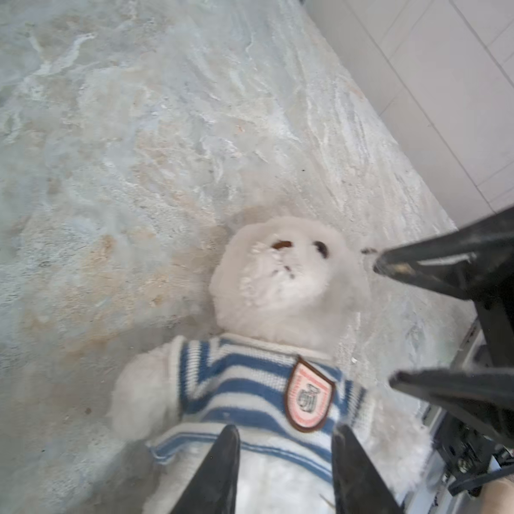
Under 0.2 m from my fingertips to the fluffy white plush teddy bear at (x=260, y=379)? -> yes
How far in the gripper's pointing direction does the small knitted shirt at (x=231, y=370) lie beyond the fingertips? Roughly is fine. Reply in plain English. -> Ignoring sideways offset, the small knitted shirt at (x=231, y=370) is ahead of the fingertips along the tool axis by 0.08 m.
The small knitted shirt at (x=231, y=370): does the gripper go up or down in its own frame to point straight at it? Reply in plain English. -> In the tool frame, the vertical direction toward the small knitted shirt at (x=231, y=370) is down.
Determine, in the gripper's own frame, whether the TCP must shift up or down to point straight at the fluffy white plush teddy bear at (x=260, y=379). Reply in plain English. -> To aim directly at the fluffy white plush teddy bear at (x=260, y=379), the end effector must shift, in its own frame, down.
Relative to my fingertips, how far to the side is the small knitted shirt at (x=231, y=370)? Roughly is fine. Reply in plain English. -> In the left-right direction, the small knitted shirt at (x=231, y=370) is displaced from the claw by 0.03 m to the left.
